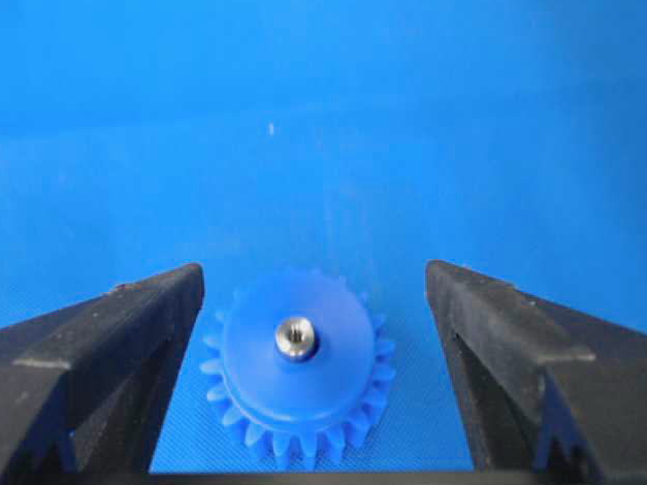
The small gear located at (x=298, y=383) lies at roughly 8 inches from the camera.
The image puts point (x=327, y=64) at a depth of 12 inches.
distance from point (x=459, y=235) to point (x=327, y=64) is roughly 4 inches
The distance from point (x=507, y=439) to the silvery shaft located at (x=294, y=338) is 4 inches.
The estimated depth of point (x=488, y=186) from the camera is 11 inches.
